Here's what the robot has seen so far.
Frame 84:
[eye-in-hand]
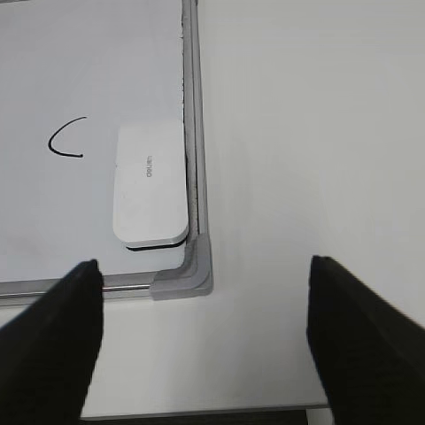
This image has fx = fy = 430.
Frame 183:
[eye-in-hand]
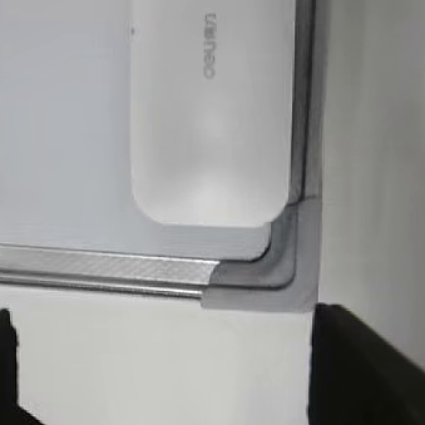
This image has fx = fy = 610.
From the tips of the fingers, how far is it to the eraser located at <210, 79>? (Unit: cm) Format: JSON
{"result_cm": 13.4}

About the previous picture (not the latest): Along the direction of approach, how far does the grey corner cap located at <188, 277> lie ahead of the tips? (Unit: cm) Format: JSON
{"result_cm": 18.3}

